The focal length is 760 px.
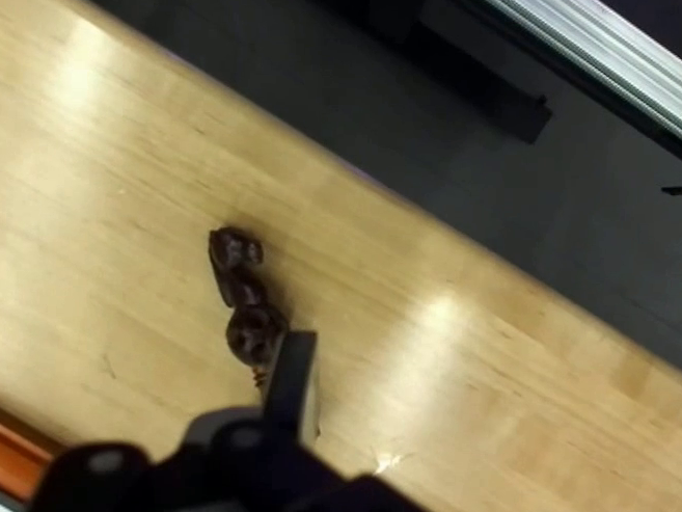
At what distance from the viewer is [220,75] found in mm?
1255

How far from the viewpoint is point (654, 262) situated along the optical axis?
1.284 meters

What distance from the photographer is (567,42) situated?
383 mm

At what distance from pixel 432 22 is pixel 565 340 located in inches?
39.68

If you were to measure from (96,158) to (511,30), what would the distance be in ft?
0.748

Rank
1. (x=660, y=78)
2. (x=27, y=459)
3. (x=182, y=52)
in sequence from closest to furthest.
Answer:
(x=27, y=459) → (x=660, y=78) → (x=182, y=52)

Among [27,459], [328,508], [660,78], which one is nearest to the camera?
[328,508]

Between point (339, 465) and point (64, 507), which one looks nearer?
point (64, 507)

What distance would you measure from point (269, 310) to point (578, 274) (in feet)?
3.533

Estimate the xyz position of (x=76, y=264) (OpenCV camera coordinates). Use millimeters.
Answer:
(-107, 4, 317)

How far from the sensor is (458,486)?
0.321m

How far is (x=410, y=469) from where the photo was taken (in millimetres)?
321

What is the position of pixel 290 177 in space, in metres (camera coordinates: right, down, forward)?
(-0.020, -0.032, 0.313)

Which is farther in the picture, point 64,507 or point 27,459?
point 27,459

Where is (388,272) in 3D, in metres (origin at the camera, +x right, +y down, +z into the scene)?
(0.020, 0.007, 0.316)

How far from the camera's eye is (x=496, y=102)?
1227 mm

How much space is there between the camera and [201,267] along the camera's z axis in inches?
12.45

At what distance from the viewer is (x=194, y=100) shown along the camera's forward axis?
1.019 feet

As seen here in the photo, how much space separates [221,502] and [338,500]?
2.4 centimetres

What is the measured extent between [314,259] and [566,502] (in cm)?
15.1

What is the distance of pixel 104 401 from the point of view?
0.320 meters

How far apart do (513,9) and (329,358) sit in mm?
204
